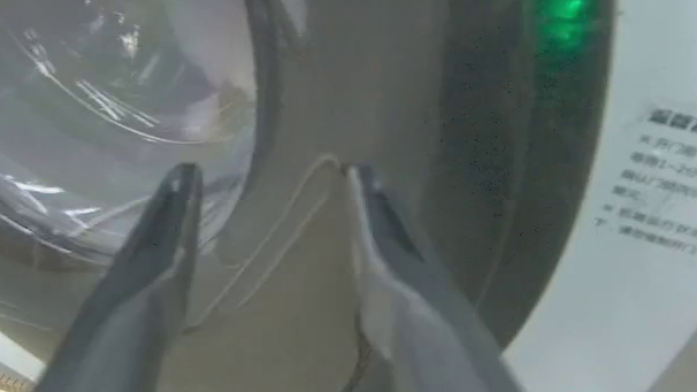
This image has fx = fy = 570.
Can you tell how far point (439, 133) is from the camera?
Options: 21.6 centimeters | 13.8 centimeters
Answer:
13.8 centimeters
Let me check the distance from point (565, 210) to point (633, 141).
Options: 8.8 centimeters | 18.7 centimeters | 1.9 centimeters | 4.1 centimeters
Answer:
4.1 centimeters
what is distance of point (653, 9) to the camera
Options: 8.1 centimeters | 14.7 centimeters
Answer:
14.7 centimeters
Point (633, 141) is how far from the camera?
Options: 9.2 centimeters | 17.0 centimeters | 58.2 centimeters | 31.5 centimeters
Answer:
17.0 centimeters
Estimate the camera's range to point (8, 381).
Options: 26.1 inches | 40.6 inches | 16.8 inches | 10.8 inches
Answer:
16.8 inches
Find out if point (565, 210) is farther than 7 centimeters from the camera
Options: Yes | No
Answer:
Yes
